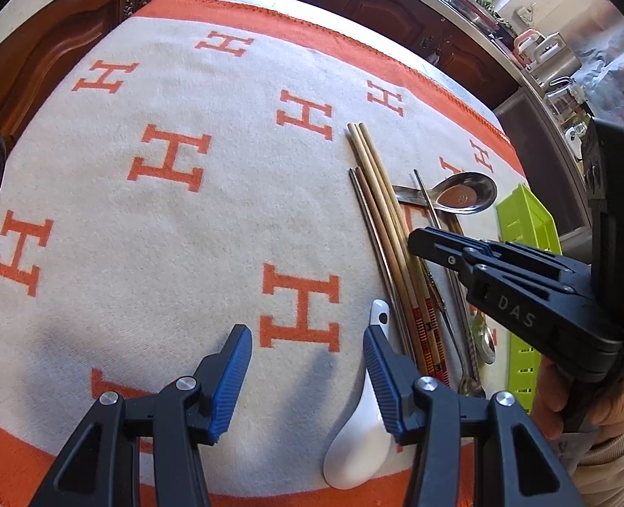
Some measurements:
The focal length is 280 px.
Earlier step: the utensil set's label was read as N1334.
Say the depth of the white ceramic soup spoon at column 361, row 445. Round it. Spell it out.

twelve centimetres

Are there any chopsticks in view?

Yes, a bunch of chopsticks is in view.

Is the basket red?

No, it's green.

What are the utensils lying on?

They are lying on a white and orange cloth patterned with the letter H.

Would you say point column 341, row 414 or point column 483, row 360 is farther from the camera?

point column 483, row 360

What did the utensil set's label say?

The utensil set's label said N1334.

